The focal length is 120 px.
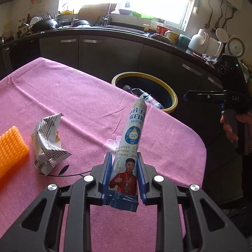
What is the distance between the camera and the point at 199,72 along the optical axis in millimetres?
550

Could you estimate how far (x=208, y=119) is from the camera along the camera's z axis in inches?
30.77

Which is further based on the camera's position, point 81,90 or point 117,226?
point 81,90

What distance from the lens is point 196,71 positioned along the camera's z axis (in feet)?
1.79

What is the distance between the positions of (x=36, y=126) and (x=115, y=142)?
4.61 inches

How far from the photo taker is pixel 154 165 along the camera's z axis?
16.7cm

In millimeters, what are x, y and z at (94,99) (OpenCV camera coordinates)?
(-64, -54, 231)

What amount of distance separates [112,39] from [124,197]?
718 mm

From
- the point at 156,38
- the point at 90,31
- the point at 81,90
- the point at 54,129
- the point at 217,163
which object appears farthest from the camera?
the point at 217,163

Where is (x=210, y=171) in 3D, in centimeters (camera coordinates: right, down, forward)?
(79.2, 41.9, 84.8)

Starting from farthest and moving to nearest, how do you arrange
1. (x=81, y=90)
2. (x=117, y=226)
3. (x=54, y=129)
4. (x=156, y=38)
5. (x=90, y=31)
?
(x=156, y=38), (x=90, y=31), (x=81, y=90), (x=54, y=129), (x=117, y=226)

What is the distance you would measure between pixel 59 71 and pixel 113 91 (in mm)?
187

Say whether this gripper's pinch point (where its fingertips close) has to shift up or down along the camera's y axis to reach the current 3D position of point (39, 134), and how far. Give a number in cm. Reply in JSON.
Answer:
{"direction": "up", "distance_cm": 2.6}

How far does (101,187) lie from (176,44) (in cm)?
95.6

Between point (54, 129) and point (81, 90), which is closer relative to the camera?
point (54, 129)

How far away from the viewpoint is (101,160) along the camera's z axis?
15.6cm

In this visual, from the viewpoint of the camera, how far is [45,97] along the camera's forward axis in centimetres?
20.8

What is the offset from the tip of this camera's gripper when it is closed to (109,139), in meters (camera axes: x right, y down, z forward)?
(-0.021, -0.015, 0.050)

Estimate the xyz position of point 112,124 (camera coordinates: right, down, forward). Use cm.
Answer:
(-2.4, -0.3, 20.0)

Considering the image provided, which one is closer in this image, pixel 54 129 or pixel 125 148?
pixel 125 148

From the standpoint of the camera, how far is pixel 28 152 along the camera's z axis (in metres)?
0.13

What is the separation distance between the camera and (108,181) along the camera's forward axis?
0.294ft

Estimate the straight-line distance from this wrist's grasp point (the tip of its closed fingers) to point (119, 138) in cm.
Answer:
5.7

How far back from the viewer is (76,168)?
0.14 meters

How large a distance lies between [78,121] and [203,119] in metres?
0.92

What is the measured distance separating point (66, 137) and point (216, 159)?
1.23 metres

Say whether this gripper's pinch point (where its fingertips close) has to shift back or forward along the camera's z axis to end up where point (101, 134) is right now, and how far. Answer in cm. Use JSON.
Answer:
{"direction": "forward", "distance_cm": 5.3}
